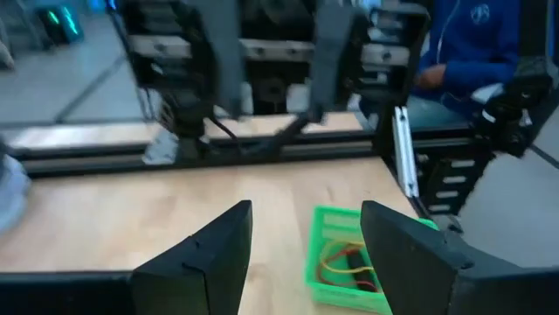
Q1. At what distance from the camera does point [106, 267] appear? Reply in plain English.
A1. Point [106, 267] has a depth from the camera of 36.0 cm.

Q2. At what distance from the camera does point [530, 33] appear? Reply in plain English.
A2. Point [530, 33] has a depth from the camera of 48.1 cm.

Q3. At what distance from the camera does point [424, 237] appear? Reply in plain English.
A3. Point [424, 237] has a depth from the camera of 7.3 cm.

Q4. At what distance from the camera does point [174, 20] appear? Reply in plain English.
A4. Point [174, 20] has a depth from the camera of 17.2 cm.

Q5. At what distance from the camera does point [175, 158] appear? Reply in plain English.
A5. Point [175, 158] has a depth from the camera of 50.4 cm.

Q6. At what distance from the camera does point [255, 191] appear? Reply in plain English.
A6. Point [255, 191] has a depth from the camera of 47.1 cm.

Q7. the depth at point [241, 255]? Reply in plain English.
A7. From where the picture was taken, point [241, 255] is about 8.7 cm away.

